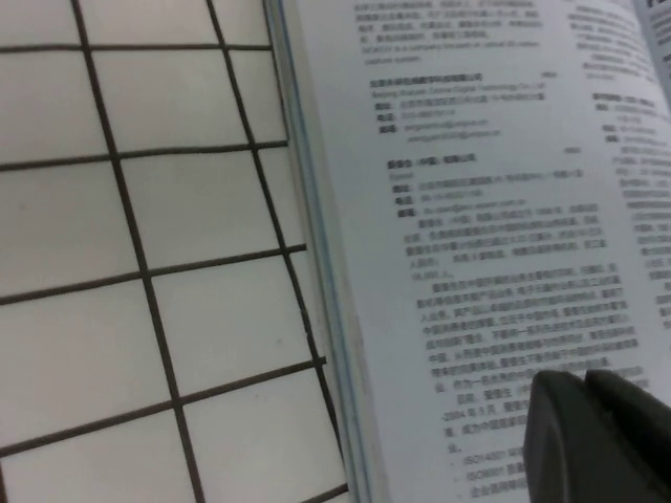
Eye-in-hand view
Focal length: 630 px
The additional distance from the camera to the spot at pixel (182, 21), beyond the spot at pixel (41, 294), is 6.2 cm.
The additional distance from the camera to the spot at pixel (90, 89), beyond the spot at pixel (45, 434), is 4.3 cm.
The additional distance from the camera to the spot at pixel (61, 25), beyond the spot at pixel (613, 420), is 17.3 cm.
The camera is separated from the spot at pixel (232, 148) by 28.1 cm.
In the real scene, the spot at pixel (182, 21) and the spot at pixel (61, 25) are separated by 5.3 cm, point to point.
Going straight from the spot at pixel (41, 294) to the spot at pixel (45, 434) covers 4.9 cm.
